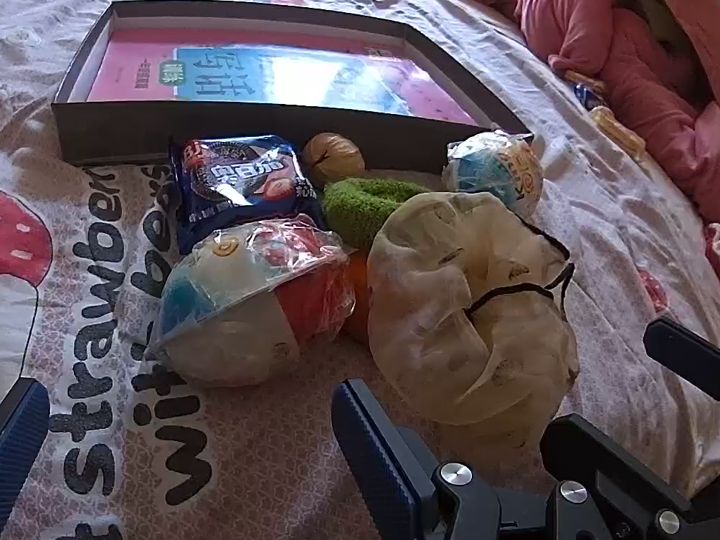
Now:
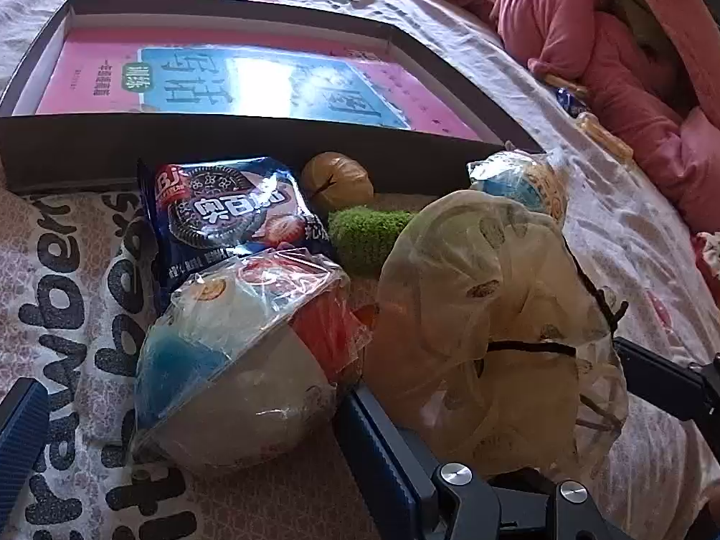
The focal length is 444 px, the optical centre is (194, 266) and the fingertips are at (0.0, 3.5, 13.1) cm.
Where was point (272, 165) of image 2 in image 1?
[276, 141]
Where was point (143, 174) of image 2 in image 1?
[173, 148]
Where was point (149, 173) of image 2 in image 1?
[177, 146]
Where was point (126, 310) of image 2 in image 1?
[156, 247]
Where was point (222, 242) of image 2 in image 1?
[230, 196]
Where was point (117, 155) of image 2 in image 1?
[154, 135]
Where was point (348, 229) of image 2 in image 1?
[335, 204]
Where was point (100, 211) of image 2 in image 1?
[138, 179]
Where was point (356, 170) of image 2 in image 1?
[348, 146]
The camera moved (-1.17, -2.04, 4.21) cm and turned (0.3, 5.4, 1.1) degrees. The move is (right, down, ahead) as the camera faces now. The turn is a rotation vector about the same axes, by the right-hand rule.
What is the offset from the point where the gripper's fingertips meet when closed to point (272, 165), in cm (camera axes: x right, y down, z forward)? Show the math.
Match in image 1: (276, 141)
Lens distortion: small
With the camera's turn undone = (276, 141) rotated by (-0.3, -5.4, -1.1) degrees = (231, 144)
Parallax in x = 231 − 272 = -41 px
Pixels from centre = 231 − 194 = 37 px
Depth = (focal length × move right − pixels from centre × move ahead) / parallax = (444 × (-1.17) − 37 × 4.21) / (-41) = (-519.48 − 155.77) / (-41) = -675.25 / (-41) = 16.5 cm
Right of the camera ≈ 3.0 cm
Down from the camera ≈ -3.9 cm
Offset = (right, down, depth) − fingertips = (3.0, -3.9, 16.5) − (0.0, 3.5, 13.1) = (3.0, -7.4, 3.4) cm
If I closed now, would that point be between the fingertips? no
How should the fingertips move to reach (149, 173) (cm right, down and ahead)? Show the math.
Match in image 1: (177, 146)
Lens distortion: small
With the camera's turn undone = (177, 146) rotated by (-0.3, -5.4, -1.1) degrees = (133, 148)
Parallax in y = 148 − 173 = -25 px
Pixels from centre = 148 − 266 = -118 px
Depth = (focal length × move down − pixels from centre × move ahead) / parallax = (444 × (-2.04) − (-118) × 4.21) / (-25) = (-905.76 − (-496.78)) / (-25) = -408.98 / (-25) = 16.4 cm
Right of the camera = (x − centre x) × depth / focal length = (149 − 194) × 16.4 / 444 = -1.7 cm
Down from the camera = (y − centre y) × depth / focal length = (173 − 266) × 16.4 / 444 = -3.4 cm
Offset = (right, down, depth) − fingertips = (-1.7, -3.4, 16.4) − (0.0, 3.5, 13.1) = (-1.7, -6.9, 3.3) cm
If I closed now, would that point be between the fingertips? no
